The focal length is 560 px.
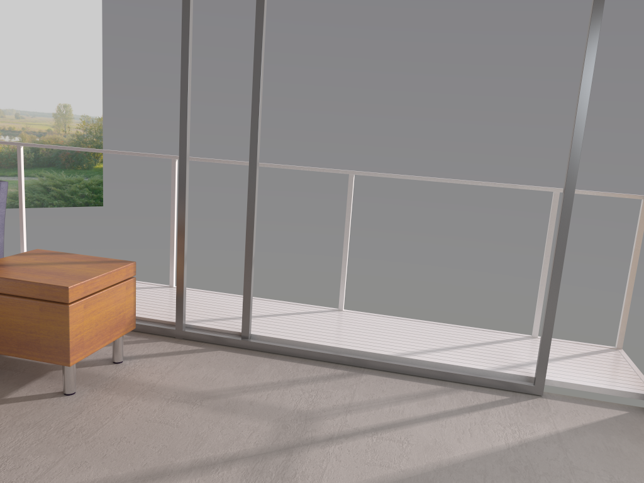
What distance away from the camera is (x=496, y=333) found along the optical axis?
12.4ft

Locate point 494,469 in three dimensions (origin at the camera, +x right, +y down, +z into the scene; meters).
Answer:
(0.72, 0.95, 2.33)

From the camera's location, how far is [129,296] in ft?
9.93

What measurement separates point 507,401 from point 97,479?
79.6 inches

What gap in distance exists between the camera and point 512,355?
3.42 meters

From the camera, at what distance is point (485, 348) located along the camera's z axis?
3488mm

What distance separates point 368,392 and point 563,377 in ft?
3.71

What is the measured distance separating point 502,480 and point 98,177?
23.2m

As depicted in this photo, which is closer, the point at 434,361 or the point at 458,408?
the point at 458,408

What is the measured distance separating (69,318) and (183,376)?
0.70m

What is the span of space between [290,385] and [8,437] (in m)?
1.31

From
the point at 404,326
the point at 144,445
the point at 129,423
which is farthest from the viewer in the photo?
the point at 404,326

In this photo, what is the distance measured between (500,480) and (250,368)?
146cm

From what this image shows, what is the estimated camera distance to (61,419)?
248cm

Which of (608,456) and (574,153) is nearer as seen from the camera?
(608,456)

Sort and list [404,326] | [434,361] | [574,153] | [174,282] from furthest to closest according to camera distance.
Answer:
[174,282] → [404,326] → [434,361] → [574,153]

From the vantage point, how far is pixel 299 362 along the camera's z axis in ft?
10.7

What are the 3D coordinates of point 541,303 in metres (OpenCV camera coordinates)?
(1.46, 0.41, 3.71)

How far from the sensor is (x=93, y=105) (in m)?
22.3

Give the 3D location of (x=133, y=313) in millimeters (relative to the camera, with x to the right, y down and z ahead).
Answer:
(-1045, 398, 3084)

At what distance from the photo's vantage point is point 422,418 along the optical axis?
8.91 ft

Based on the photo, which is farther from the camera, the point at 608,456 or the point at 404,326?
the point at 404,326

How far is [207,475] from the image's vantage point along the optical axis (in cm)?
216
